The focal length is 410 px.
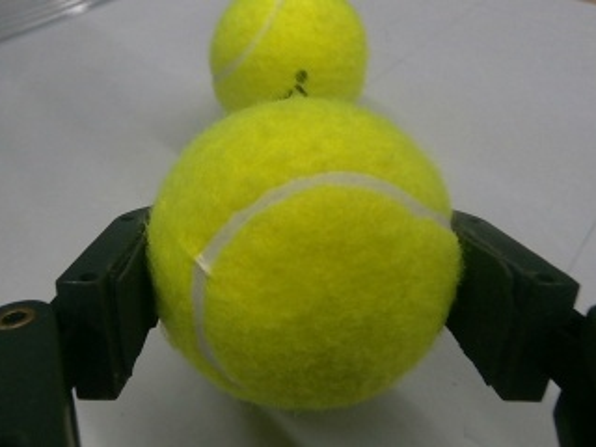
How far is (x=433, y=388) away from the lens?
0.122 m

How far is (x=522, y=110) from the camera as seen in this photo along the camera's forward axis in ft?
0.702

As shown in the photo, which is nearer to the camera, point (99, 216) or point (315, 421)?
point (315, 421)

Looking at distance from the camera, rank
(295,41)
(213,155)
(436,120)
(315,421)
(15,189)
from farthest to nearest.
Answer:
(436,120), (15,189), (295,41), (315,421), (213,155)

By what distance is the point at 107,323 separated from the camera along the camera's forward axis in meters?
0.063

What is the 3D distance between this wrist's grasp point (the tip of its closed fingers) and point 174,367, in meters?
0.053

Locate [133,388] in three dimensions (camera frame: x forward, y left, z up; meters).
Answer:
(0.115, 0.049, -0.049)

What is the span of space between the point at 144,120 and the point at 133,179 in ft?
0.142

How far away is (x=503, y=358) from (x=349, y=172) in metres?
0.045

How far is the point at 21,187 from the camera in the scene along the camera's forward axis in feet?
0.540

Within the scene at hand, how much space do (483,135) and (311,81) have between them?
3.86 inches

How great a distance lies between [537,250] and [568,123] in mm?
89

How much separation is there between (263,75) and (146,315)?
103mm

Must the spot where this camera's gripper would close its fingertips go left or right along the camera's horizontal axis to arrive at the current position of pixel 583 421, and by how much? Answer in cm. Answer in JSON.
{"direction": "right", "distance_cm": 4.2}

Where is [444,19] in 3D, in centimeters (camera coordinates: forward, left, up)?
(28.0, -9.7, 13.7)

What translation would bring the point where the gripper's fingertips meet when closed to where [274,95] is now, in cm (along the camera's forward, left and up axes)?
(3.8, 0.8, 5.4)

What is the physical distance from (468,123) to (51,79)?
8.95 inches

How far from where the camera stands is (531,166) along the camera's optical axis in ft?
0.614

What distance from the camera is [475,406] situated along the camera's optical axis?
0.119 meters

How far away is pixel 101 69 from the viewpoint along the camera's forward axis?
0.227 meters

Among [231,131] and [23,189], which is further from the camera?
[23,189]

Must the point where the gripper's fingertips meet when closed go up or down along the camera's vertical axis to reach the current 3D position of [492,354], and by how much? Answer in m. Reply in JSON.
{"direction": "down", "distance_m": 0.017}

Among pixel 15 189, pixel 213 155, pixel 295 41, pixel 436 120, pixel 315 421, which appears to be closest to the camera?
pixel 213 155

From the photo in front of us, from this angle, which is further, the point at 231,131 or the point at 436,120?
the point at 436,120

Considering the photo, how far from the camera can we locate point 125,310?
6.7 cm

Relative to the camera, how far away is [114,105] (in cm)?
20.5

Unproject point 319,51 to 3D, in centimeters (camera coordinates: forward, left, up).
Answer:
(14.6, -0.7, 6.2)
